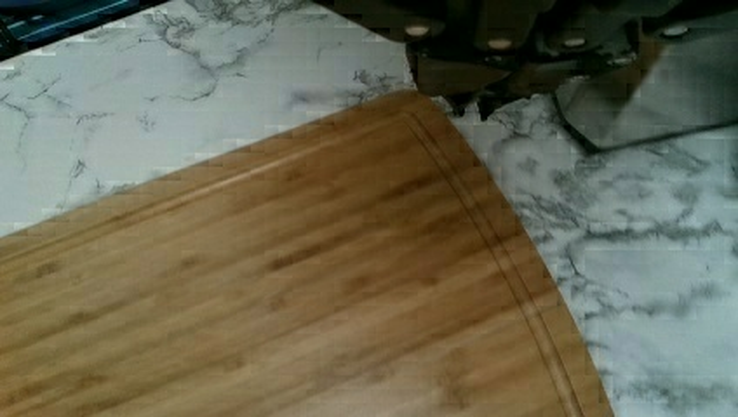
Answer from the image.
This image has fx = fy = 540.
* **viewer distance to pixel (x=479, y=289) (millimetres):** 315
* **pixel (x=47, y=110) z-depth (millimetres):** 391
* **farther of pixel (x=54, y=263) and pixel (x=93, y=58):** pixel (x=93, y=58)
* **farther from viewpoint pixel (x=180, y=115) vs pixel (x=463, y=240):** pixel (x=180, y=115)
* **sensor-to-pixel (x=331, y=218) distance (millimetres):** 334
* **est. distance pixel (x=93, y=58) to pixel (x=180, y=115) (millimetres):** 90
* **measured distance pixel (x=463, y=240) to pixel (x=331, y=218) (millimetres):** 82
